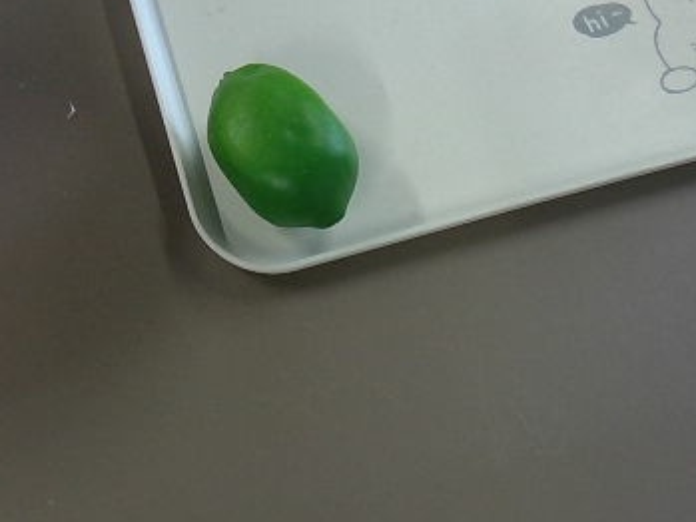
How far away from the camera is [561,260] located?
39.0 cm

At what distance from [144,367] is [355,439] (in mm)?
88

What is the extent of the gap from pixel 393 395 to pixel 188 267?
98 mm

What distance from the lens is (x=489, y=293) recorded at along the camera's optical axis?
0.383m

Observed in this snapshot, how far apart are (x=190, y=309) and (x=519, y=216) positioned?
0.143m

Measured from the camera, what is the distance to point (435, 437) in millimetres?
363

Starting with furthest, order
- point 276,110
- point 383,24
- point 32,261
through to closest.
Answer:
point 383,24, point 32,261, point 276,110

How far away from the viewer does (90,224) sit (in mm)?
383

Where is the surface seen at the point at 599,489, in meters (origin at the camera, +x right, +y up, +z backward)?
(0.099, -0.090, -0.359)

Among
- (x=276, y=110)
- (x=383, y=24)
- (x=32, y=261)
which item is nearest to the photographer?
(x=276, y=110)

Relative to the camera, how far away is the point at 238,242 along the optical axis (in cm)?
38.2

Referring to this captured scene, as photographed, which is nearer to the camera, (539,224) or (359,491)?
(359,491)

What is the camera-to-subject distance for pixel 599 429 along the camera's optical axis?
367 mm

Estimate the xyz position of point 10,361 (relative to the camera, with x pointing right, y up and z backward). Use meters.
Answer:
(-0.132, -0.039, -0.363)

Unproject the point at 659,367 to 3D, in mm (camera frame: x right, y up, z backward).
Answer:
(128, -44, -377)

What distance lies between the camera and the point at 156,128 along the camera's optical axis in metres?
0.399

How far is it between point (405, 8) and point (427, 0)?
1.1cm

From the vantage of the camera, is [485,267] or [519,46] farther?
[519,46]

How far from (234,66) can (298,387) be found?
0.468ft

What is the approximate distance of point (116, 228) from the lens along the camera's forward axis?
38.4 cm

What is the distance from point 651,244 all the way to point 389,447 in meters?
0.143

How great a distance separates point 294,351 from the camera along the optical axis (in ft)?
1.216

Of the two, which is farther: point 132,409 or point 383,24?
point 383,24
